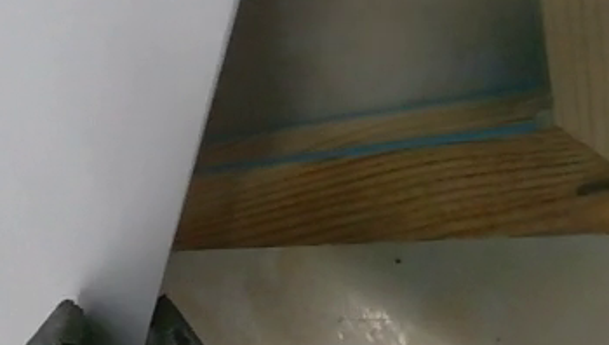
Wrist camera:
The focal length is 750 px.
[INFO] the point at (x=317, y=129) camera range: 15.0 centimeters
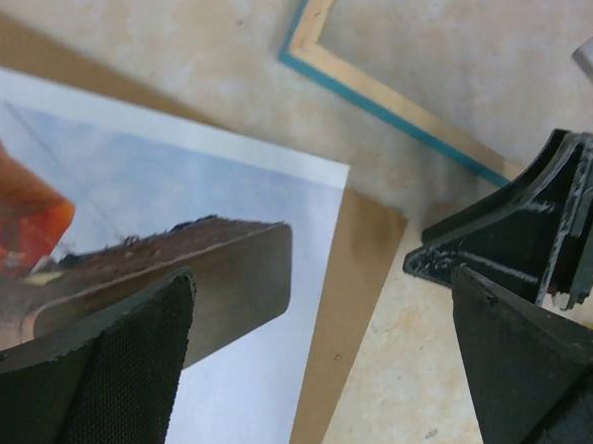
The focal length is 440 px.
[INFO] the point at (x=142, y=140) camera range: 25.6 centimeters
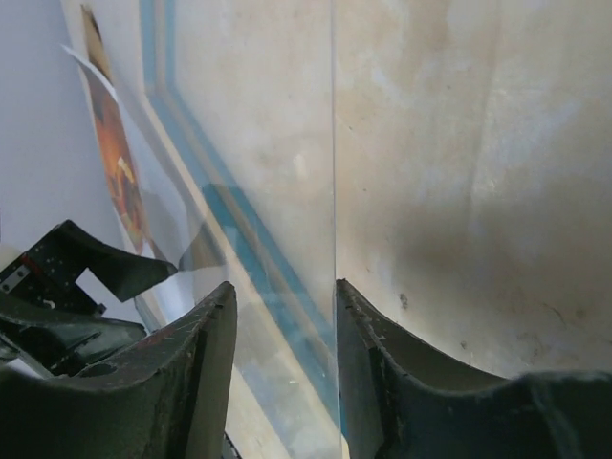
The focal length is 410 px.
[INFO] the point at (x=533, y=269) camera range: 10.3 centimeters
